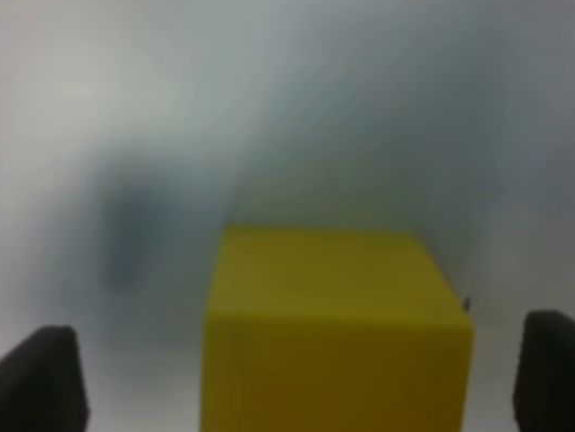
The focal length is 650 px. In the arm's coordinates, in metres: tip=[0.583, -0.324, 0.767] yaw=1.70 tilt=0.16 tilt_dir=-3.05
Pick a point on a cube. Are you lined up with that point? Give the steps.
Cube: pixel (334, 341)
Spot straight below the gripper: (292, 356)
Gap right in the picture ≈ 0.005 m
Gap up in the picture ≈ 0.014 m
Picture right, in the arm's axes = (cos(yaw), sin(yaw)) = (cos(1.70), sin(1.70)) = (-0.129, 0.992)
Picture up, in the arm's axes = (-sin(yaw), cos(yaw)) = (-0.992, -0.129)
Move = gap right * picture right + gap up * picture up = 0.005 * (-0.129, 0.992) + 0.014 * (-0.992, -0.129) = (-0.015, 0.003) m
Goal = tip + move = (0.583, -0.324) + (-0.015, 0.003) = (0.568, -0.321) m
Distance to move = sqrt((-0.015)^2 + 0.003^2) = 0.015 m
Lined up (within 0.02 m)? 0.015 < 0.02, so yes
